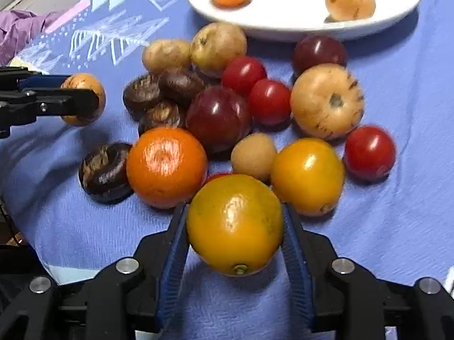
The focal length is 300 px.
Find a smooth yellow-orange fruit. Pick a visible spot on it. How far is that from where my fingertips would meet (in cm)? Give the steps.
Where the fingertips would meet: pixel (236, 219), depth ≈ 12.9 cm
Smooth yellow-orange fruit: pixel (235, 224), depth ≈ 9.6 cm
Ahead = object depth - fingertip depth = 9.6 - 12.9 = -3.3 cm
Right of the fingertips ≈ -0.1 cm
Down from the fingertips ≈ -0.8 cm
Straight-line distance = √(ahead² + right² + down²) = √((-3.3)² + (-0.1)² + (-0.8)²) = 3.4 cm
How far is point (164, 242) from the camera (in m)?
0.09
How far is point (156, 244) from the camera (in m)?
0.09
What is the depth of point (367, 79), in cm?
20.5
